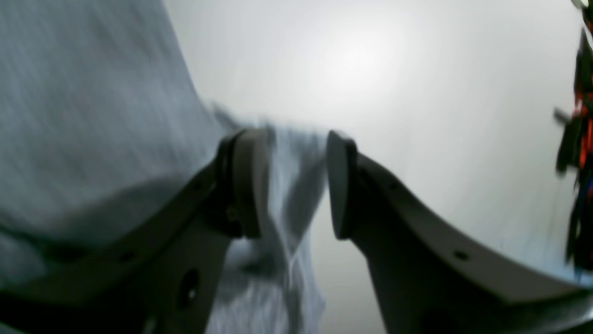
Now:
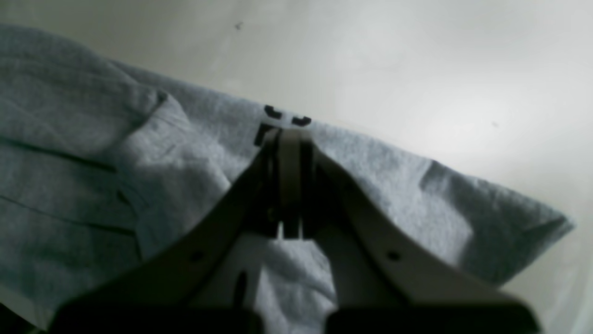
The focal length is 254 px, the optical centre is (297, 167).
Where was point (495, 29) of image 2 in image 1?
out of view
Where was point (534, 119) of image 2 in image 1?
[332, 50]
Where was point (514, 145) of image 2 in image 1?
[315, 81]
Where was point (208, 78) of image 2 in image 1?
out of view
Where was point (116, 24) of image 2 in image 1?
out of view
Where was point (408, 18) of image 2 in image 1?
out of view
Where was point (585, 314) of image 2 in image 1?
hidden
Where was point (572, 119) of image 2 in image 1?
[370, 47]
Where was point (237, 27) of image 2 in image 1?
out of view
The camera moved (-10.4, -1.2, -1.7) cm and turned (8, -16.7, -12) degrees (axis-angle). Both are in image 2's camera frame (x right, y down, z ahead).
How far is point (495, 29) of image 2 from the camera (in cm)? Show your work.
Same point in image 1: out of view, so can't triangulate
Estimated depth ≈ 22.0 cm
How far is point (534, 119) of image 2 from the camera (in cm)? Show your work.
Same point in image 1: (332, 50)
Lens distortion: small
Without the rotation = (332, 50) rotated by (-8, 16.7, 12) degrees = (430, 99)
Shift in x = 430 - 534 = -104 px
Pixels from centre = 430 - 297 = 133 px
Depth = (focal length · move right - pixels from centre · move ahead) / shift = (254 · (-10.4) - 133 · (-1.7)) / (-104) = (-2641.6 - (-226.1)) / (-104) = -2415.5 / (-104) = 23.2 cm
